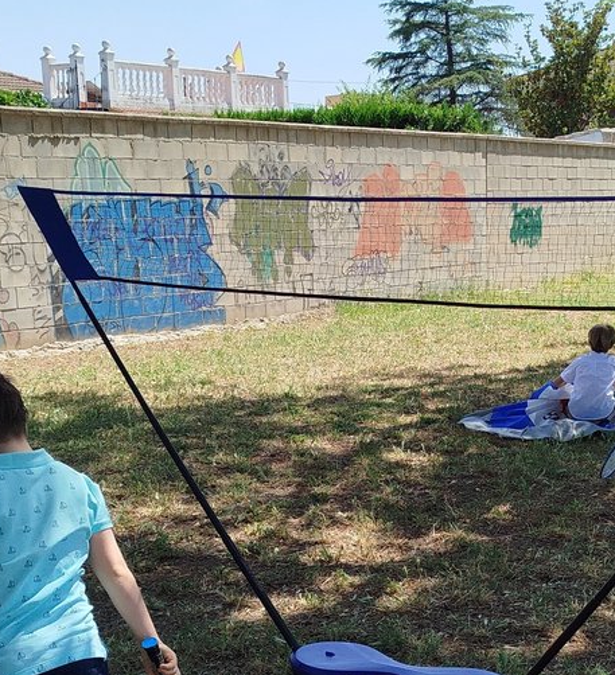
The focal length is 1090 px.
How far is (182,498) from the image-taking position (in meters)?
6.29

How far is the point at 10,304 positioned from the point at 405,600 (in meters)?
7.79

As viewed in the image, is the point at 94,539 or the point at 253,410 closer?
the point at 94,539

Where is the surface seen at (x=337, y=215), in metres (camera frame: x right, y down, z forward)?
(0.43, -1.63, 15.07)

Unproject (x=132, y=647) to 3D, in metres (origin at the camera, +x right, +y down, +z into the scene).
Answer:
(-0.69, 1.24, 4.40)

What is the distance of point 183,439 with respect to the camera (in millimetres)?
7630

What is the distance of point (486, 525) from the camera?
5646 mm

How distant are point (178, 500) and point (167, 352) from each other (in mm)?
5459

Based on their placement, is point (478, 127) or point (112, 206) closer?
point (112, 206)

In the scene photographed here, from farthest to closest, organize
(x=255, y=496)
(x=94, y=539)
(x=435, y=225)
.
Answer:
(x=435, y=225), (x=255, y=496), (x=94, y=539)

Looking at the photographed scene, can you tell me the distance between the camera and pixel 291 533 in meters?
5.65

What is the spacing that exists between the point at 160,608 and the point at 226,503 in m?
1.45

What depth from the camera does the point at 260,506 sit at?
20.0 feet

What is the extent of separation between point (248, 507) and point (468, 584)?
1.65m

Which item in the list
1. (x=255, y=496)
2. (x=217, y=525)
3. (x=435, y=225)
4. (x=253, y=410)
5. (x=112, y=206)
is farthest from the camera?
(x=435, y=225)

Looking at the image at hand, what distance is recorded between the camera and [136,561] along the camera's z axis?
5.30m

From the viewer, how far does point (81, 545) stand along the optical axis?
255cm

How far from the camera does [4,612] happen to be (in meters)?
2.42

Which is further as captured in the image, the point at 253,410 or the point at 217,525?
the point at 253,410

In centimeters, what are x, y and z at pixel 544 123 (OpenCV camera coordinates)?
(937, -843, 4298)

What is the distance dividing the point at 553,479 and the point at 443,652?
251 centimetres

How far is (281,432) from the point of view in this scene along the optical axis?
788 cm

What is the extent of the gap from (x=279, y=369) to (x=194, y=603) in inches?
228
